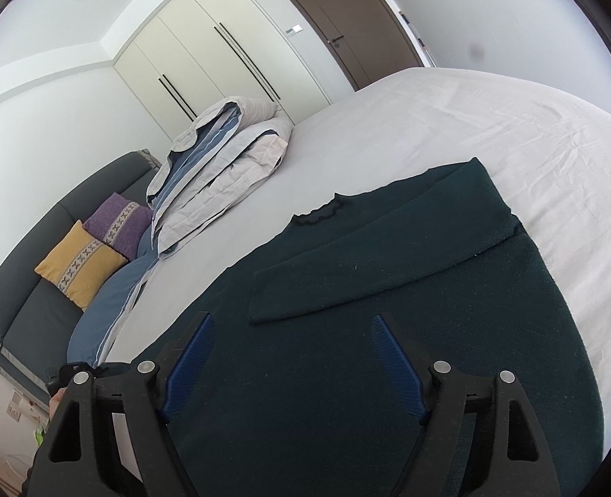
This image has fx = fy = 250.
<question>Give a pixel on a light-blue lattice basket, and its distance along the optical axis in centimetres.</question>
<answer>Not in this picture.</answer>
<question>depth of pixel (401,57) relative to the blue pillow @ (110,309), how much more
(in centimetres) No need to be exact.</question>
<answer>122</answer>
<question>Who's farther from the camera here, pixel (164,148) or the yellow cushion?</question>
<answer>pixel (164,148)</answer>
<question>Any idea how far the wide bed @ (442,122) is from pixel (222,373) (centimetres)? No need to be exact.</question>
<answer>62</answer>
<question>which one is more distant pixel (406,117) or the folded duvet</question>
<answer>folded duvet</answer>
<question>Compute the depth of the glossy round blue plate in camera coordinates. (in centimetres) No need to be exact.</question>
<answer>Glossy round blue plate not visible.</answer>
